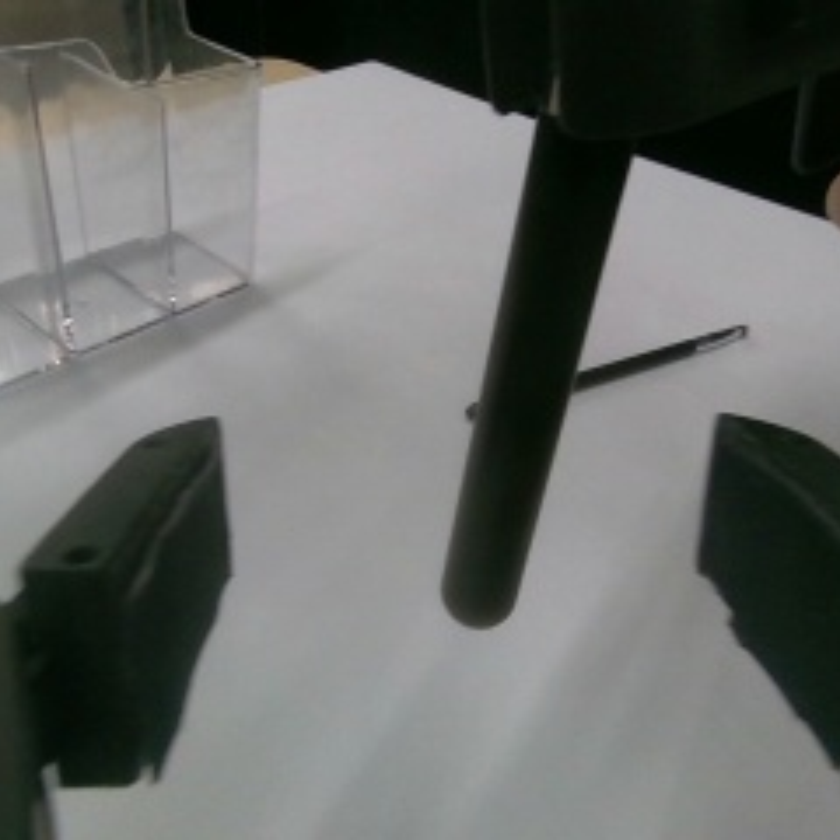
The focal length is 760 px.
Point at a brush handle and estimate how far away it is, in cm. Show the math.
Location: (523, 404)
Edge pixels: (487, 369), (572, 388)
Size in pixels = sqrt((572 - 487)**2 + (388 - 369)**2) = 87 px
Real size ~ 1.1 cm
Distance = focal length * real size / size in pixels = 760 * 1.1 / 87 = 9.6 cm
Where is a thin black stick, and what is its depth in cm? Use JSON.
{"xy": [631, 369], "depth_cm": 29.3}
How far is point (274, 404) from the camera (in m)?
0.25
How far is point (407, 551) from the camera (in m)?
0.21
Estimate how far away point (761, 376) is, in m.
0.31
